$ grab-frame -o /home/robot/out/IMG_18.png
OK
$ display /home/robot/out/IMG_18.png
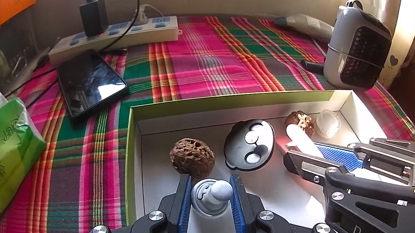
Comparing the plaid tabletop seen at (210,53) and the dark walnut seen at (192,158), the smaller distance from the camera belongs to the dark walnut.
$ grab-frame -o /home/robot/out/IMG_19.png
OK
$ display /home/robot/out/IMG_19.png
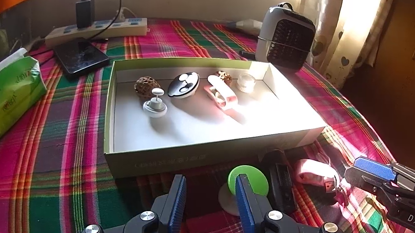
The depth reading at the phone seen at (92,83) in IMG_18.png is 19.2 cm.
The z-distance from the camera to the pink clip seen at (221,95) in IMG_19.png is 23.0 cm.
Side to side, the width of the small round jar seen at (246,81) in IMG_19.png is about 2.7 cm.
